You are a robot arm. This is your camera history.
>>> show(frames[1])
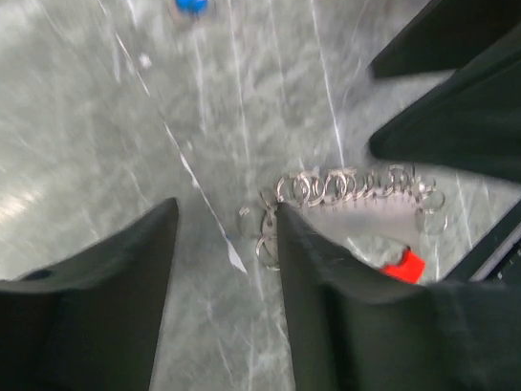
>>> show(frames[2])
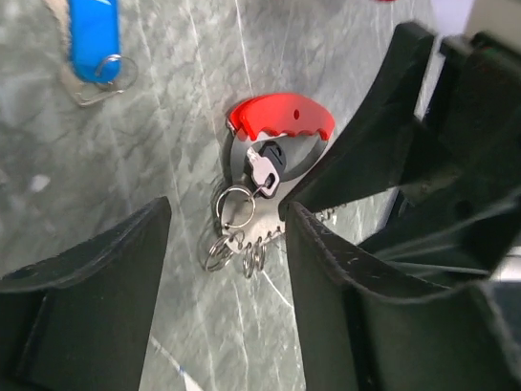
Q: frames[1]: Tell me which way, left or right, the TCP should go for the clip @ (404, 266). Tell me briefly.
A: From what I can see, right.
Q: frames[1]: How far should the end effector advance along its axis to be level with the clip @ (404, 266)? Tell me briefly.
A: Looks like 45 millimeters.
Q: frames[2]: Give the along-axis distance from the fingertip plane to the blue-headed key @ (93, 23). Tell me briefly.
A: Roughly 63 millimeters ahead of the tips.
